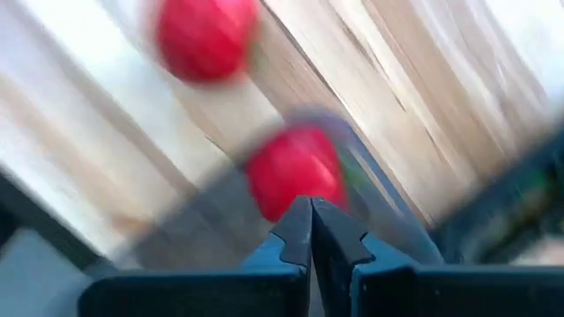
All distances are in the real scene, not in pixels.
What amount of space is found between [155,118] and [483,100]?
0.26 meters

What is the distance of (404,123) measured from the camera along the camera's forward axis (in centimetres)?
23.3

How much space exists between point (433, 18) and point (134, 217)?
0.919ft

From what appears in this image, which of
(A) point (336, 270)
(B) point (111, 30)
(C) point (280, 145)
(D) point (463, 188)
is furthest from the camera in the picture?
(D) point (463, 188)

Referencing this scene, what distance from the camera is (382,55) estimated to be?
0.22m

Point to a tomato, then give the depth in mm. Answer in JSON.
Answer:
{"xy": [293, 170], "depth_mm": 169}

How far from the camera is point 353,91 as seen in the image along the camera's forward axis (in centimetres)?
22.3

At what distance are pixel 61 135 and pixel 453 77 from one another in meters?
0.30

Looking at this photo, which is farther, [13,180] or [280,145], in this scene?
[13,180]

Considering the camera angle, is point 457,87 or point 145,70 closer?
point 145,70

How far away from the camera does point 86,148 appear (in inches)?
8.31

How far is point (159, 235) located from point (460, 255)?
246mm

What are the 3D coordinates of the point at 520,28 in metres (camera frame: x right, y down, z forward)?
(0.186, -0.105, 0.226)

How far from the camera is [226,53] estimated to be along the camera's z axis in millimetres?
167

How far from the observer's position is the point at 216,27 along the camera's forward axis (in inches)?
6.30

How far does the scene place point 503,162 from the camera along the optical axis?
0.25m

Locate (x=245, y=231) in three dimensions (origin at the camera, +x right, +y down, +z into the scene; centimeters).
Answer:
(-3.4, 5.9, 23.7)

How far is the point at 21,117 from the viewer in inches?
7.95
